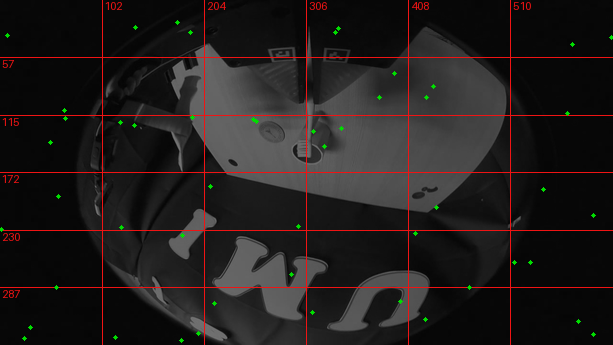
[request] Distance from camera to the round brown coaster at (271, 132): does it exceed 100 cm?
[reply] no
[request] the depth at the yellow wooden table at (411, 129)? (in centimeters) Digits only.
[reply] 29.9
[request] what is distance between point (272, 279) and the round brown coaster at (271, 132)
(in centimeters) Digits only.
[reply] 53.9
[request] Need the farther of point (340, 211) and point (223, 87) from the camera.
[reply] point (340, 211)
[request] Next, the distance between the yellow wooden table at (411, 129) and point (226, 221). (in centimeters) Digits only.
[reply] 74.0
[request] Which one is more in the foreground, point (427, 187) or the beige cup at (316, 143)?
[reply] beige cup at (316, 143)
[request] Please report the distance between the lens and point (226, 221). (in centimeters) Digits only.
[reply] 55.1
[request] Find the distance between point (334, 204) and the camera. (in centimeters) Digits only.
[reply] 61.3
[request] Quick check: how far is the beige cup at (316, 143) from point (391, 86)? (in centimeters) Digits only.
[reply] 21.9
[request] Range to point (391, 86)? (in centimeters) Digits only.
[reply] 23.9
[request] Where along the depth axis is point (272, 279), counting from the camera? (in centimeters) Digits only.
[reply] 36.2
